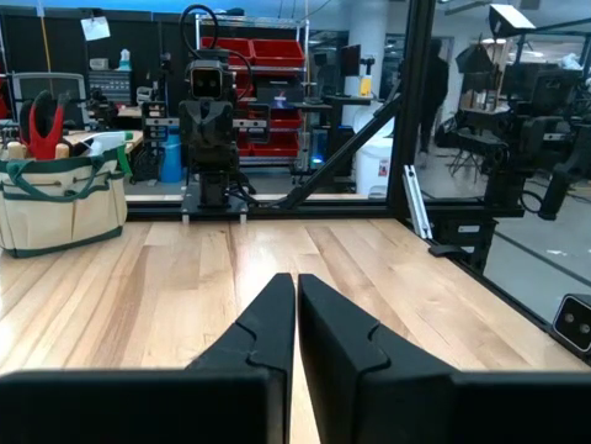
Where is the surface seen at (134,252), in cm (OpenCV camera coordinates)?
(-24.7, 4.6, 59.1)

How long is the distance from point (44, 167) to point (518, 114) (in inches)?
31.76

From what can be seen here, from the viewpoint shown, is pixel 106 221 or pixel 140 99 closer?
pixel 106 221

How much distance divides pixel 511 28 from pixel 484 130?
4.597 meters

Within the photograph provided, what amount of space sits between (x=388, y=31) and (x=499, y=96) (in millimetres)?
4004

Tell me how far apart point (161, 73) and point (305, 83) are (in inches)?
62.54

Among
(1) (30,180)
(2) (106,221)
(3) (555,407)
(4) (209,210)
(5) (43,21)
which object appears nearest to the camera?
(3) (555,407)

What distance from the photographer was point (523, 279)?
2.591m

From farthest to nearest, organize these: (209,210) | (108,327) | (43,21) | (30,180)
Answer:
1. (43,21)
2. (209,210)
3. (30,180)
4. (108,327)

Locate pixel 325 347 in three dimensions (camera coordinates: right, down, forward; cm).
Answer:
(0.5, 2.3, 7.4)

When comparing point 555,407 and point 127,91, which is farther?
point 127,91

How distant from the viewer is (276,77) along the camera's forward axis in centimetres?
442.4

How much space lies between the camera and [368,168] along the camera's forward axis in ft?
12.910

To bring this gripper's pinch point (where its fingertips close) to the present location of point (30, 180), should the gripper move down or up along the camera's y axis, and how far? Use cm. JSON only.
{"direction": "up", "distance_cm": 7.5}

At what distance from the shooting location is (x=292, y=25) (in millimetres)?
4527

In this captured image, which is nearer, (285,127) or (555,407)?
(555,407)

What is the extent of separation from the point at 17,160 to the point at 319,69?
173.74 inches

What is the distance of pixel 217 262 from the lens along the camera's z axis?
57.6 centimetres

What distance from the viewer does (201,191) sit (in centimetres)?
74.2

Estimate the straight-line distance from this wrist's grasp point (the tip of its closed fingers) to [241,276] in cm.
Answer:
43.8

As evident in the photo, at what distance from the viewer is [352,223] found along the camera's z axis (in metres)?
0.774

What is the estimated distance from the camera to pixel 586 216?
3.900m

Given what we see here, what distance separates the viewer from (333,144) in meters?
4.091

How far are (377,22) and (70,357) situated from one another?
4755 millimetres

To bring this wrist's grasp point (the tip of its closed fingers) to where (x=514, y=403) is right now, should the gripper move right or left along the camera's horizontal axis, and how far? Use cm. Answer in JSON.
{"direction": "right", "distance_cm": 1.9}

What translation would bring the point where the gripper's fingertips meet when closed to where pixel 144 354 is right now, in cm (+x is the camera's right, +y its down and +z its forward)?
(-14.5, 10.7, 25.8)

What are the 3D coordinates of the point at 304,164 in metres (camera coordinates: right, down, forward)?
(0.090, -0.639, 4.480)
